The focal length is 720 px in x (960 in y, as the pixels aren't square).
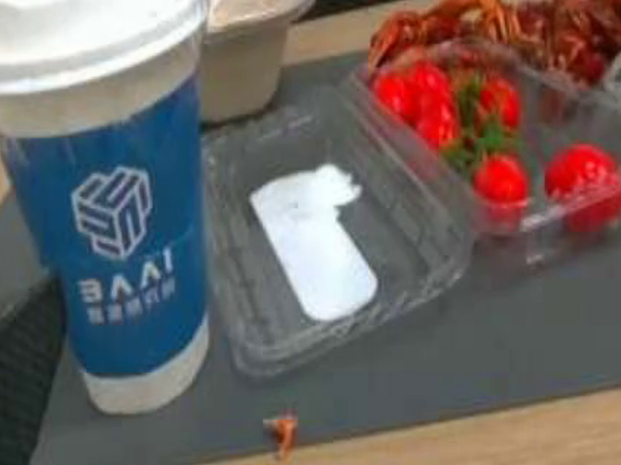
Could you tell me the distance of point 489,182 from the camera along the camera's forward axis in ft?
1.10

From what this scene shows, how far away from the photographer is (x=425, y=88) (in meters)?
0.44

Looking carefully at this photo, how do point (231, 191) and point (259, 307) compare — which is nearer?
point (259, 307)

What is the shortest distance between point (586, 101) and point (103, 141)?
255mm

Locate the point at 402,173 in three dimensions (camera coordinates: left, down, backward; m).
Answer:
(-0.046, -0.022, -0.362)

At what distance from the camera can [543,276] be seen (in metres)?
0.32

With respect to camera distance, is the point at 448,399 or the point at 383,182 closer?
the point at 448,399

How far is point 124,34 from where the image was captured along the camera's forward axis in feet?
0.74

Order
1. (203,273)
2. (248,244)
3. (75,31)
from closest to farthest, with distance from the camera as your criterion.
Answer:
(75,31)
(203,273)
(248,244)

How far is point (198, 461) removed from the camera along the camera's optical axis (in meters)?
0.26

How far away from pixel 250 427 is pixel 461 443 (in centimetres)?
7.7

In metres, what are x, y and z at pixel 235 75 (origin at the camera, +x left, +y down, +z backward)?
(0.053, -0.083, -0.500)

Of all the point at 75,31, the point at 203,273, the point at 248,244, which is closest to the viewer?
the point at 75,31

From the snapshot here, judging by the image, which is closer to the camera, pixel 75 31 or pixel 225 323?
pixel 75 31

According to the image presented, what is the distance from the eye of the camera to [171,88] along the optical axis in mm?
246

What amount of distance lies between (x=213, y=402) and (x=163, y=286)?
0.04m

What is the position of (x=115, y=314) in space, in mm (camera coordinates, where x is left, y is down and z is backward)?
(73, 23, -265)

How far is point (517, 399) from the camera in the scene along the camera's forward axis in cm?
25.9

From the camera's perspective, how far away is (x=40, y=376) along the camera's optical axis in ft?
0.35

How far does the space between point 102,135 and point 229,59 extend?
26.2cm

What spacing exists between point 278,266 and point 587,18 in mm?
290

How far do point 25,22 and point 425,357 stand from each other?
17.3 centimetres

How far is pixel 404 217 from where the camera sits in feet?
1.15
